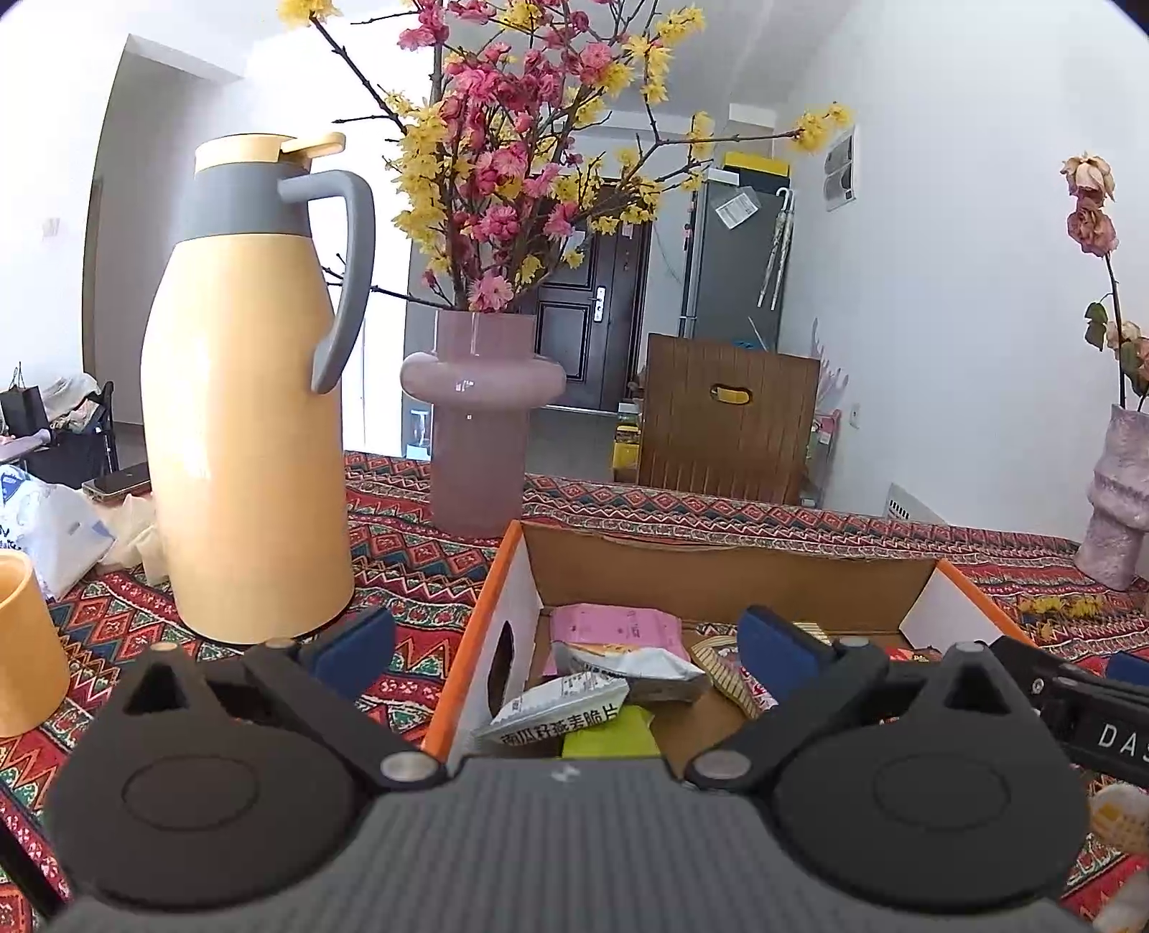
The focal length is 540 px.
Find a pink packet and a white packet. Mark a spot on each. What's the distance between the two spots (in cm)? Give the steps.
Pink packet: at (618, 629), depth ≈ 32.4 cm
White packet: at (554, 711), depth ≈ 19.7 cm
Gap across the image ≈ 3.7 cm
Depth gap = 32.4 - 19.7 = 12.7 cm
Straight-line distance = sqrt(gap across the image^2 + depth gap^2) = sqrt(3.7^2 + 12.7^2) = 13.2 cm
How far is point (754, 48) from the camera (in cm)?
215.1
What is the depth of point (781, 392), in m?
1.114
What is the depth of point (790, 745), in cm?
6.3
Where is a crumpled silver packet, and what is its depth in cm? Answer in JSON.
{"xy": [633, 664], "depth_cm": 24.8}
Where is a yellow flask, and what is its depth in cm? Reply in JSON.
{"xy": [248, 431], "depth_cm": 25.4}
